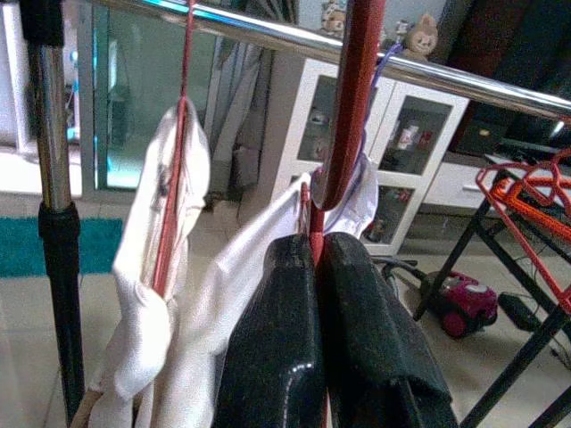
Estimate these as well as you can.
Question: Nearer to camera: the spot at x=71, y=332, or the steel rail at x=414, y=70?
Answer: The steel rail at x=414, y=70, by the look of it.

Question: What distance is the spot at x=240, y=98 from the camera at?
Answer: Somewhere near 131.2 cm.

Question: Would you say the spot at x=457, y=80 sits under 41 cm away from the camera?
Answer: Yes.

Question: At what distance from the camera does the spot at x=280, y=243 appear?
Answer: It's roughly 8.6 cm from the lens.

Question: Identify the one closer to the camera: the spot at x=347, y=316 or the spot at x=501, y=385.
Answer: Going with the spot at x=347, y=316.

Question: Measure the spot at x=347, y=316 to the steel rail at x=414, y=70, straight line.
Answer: That's roughly 29.2 cm.

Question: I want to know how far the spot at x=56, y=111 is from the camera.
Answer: The depth is 36.5 cm.

